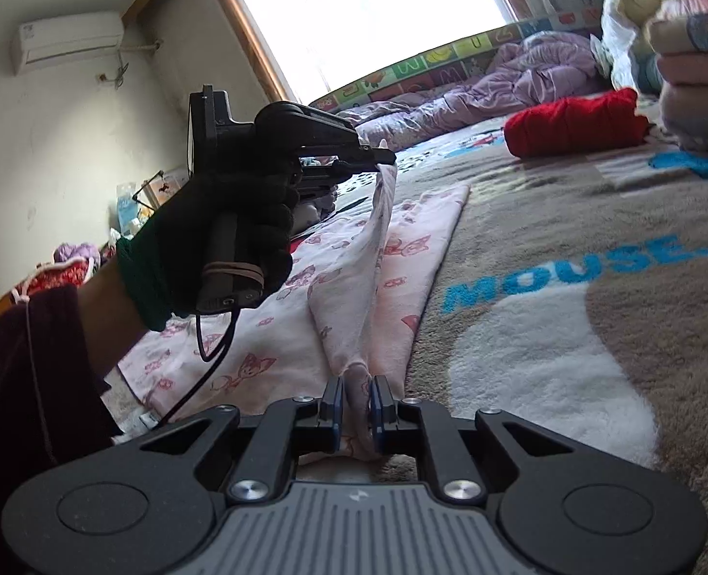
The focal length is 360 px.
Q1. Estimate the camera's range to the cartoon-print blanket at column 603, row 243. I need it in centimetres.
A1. About 17.5 cm

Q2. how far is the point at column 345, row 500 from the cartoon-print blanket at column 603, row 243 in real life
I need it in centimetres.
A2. About 20.1 cm

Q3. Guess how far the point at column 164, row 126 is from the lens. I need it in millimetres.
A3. About 2083 mm

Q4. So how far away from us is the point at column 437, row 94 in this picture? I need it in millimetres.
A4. About 1508 mm

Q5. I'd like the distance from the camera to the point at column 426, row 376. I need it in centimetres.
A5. About 15.8 cm

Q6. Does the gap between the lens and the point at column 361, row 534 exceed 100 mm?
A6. Nope

